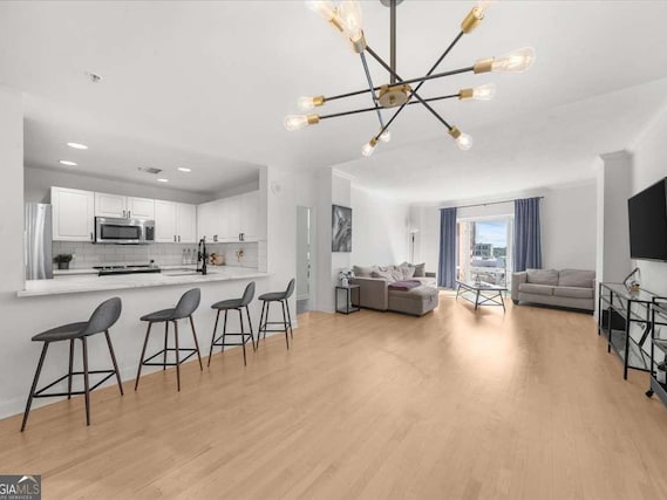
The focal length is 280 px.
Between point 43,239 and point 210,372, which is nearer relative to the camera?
point 210,372

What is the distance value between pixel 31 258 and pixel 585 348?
7148 mm

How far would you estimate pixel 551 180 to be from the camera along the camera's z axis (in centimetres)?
589

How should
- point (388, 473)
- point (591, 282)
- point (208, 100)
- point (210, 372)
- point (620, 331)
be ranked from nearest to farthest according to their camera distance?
point (388, 473)
point (208, 100)
point (210, 372)
point (620, 331)
point (591, 282)

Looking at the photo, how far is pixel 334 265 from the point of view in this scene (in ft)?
17.7

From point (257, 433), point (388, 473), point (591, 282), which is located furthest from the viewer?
point (591, 282)

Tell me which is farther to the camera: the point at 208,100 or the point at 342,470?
the point at 208,100

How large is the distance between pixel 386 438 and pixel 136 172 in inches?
198

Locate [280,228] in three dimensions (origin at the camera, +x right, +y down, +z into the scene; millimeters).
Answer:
(-818, -328, 4359)

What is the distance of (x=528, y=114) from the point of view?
2869 mm

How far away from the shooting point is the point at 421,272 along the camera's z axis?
7.55 metres

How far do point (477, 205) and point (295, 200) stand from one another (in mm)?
5603

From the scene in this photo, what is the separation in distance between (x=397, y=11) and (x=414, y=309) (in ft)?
14.9

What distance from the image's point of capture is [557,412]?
6.89 feet

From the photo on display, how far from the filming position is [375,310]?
5623 mm

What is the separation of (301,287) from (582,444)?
14.5ft

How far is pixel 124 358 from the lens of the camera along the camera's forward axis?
278cm

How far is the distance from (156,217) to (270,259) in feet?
8.71

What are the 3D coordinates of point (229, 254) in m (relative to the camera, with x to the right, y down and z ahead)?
(-2.06, 0.10, 5.53)

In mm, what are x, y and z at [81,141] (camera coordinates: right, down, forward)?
(-2863, -1240, 3228)

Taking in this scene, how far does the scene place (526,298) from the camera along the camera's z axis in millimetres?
5920

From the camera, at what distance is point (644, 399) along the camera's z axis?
225 cm

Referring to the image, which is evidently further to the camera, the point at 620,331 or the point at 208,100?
the point at 620,331
